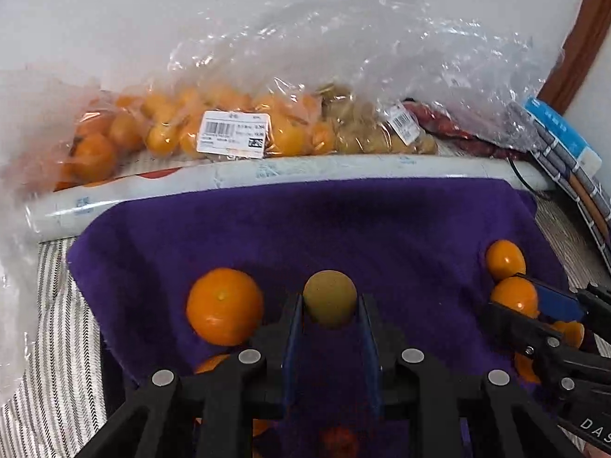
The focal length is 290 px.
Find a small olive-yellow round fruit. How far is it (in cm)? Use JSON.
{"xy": [329, 298], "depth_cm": 11.7}
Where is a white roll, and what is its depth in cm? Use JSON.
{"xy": [288, 176], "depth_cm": 18.3}
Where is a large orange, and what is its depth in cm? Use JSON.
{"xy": [225, 306], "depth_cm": 12.7}
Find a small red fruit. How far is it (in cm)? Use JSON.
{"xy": [340, 446], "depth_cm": 10.6}
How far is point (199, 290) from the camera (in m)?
0.13
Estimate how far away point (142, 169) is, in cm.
20.6
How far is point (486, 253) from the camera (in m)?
0.21
